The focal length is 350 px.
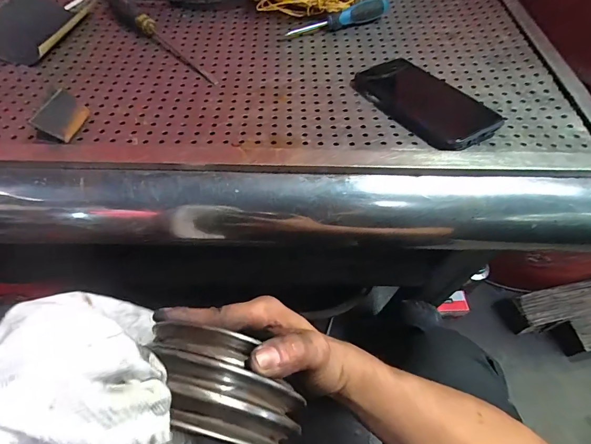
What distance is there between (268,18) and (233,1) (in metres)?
0.078

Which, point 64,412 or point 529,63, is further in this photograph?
point 529,63

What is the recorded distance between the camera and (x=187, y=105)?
0.405 m

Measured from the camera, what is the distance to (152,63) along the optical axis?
0.457 m

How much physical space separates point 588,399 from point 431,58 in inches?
33.39

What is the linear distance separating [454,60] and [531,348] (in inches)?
29.77

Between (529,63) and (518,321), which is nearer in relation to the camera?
(529,63)

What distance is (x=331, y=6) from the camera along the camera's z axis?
1.682 feet

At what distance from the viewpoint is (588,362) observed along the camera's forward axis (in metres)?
0.819

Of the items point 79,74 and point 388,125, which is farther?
point 79,74

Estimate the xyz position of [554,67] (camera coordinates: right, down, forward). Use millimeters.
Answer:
(326, -194, 438)

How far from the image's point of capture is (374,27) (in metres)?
0.520

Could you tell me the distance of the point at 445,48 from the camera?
1.604ft

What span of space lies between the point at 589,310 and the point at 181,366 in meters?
0.995

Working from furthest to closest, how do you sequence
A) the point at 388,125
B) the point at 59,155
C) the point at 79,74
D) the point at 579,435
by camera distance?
the point at 579,435, the point at 79,74, the point at 388,125, the point at 59,155

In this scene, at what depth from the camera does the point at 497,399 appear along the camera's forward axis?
369 mm

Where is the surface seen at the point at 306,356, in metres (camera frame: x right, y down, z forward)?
(0.007, 0.087, 0.225)

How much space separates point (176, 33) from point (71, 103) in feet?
0.727

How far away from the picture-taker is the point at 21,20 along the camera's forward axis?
0.470 m

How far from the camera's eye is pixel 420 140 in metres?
0.367

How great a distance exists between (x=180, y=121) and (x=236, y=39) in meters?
0.195

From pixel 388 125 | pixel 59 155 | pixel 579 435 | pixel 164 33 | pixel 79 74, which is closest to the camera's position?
pixel 59 155

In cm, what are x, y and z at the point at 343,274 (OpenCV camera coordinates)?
(10.4, 11.5, 76.4)
